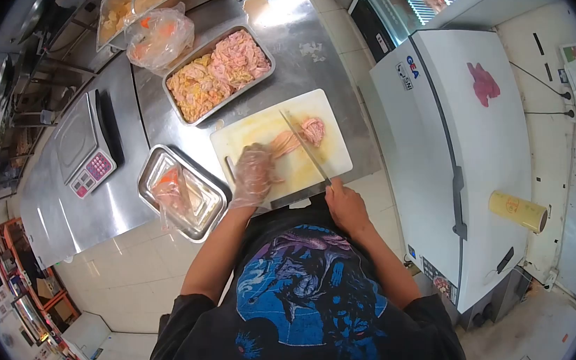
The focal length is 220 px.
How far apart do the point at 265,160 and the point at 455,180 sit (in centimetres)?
75.2

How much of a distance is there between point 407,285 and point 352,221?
0.202m

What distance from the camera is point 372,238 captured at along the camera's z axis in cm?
45.0

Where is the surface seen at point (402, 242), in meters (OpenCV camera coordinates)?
(0.936, 0.512, 1.530)

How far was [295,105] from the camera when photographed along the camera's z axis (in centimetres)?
57.0

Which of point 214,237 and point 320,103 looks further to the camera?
point 320,103

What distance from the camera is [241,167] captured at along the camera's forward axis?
0.504 meters

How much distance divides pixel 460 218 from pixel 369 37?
127.5 centimetres

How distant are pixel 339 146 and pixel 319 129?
2.94 inches

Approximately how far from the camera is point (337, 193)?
51.0 centimetres

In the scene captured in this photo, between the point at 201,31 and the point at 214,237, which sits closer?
the point at 214,237

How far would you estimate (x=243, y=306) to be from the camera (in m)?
0.244

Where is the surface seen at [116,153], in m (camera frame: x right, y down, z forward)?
(-0.609, -0.098, 0.581)

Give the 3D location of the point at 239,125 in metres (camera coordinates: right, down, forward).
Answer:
(-0.135, -0.154, 0.583)

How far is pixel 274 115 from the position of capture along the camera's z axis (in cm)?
57.0

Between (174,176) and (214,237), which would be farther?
(174,176)

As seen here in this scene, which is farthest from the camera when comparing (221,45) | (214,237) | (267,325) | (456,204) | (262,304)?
(456,204)

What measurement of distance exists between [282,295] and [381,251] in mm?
278

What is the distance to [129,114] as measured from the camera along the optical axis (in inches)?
22.96

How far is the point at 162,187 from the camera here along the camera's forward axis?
56.3 cm

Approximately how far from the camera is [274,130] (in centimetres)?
57.9

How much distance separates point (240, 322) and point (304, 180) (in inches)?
16.75

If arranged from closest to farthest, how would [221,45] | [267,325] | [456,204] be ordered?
[267,325] < [221,45] < [456,204]
